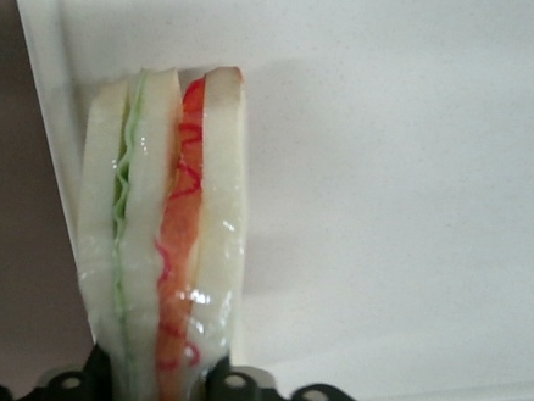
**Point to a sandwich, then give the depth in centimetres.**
(163, 260), 12.4 cm

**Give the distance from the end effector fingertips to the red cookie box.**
not found

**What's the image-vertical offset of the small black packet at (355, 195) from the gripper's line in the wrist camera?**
small black packet not visible

